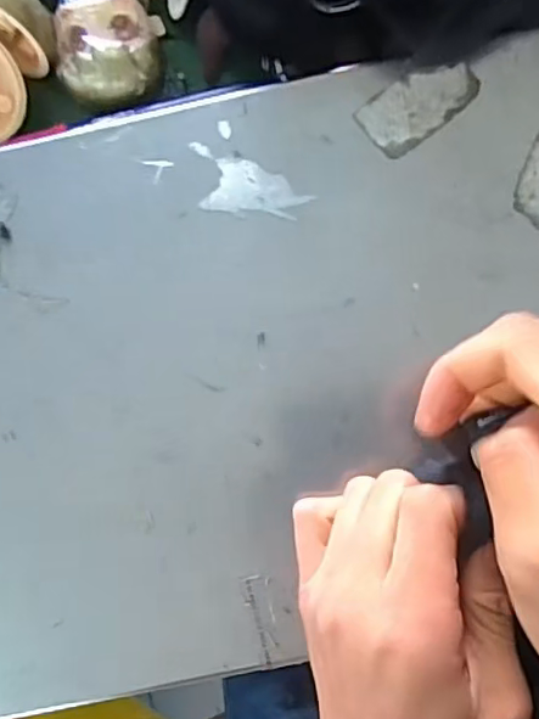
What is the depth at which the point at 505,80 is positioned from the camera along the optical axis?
11.65 inches

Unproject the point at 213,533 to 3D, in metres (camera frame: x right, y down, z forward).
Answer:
(-0.024, 0.075, 0.287)

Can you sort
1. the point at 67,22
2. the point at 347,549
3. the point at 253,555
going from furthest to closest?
the point at 67,22
the point at 253,555
the point at 347,549

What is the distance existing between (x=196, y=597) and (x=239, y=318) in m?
0.121

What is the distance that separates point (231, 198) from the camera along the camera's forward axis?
29.7cm

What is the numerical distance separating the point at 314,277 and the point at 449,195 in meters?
0.065

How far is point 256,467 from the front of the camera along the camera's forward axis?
288mm

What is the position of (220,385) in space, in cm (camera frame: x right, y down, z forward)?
(-2.1, 1.2, 29.3)

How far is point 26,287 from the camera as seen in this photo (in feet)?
0.979

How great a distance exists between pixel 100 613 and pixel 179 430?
0.087 meters

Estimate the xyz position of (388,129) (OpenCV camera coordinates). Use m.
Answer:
(0.050, -0.094, 0.298)

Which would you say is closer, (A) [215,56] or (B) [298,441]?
(B) [298,441]

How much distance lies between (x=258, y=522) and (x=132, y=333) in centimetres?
9.7

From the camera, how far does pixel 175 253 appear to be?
0.974 ft

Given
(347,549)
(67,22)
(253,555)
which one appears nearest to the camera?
(347,549)

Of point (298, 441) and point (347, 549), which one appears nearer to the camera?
point (347, 549)

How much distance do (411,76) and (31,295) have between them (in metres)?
0.184

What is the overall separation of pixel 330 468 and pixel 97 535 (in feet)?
0.348

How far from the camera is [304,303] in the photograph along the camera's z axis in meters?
0.292

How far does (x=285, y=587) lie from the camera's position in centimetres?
28.0

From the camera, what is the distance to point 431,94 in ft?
0.975

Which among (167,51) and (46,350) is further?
(167,51)

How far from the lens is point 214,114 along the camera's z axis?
11.82 inches
